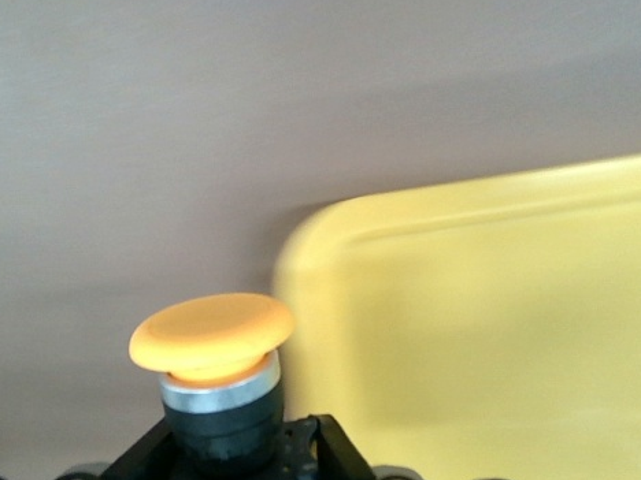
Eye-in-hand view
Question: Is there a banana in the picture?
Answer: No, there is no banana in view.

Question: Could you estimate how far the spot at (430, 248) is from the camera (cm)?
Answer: 24.1 centimetres

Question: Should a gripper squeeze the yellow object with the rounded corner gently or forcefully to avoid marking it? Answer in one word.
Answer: Gently

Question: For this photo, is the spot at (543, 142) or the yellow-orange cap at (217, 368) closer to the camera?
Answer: The yellow-orange cap at (217, 368)

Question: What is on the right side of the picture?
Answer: It is a smooth yellow object with a rounded corner, which looks like a tray.

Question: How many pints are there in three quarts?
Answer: Six pints

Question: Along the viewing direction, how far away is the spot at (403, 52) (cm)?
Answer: 22.7 centimetres

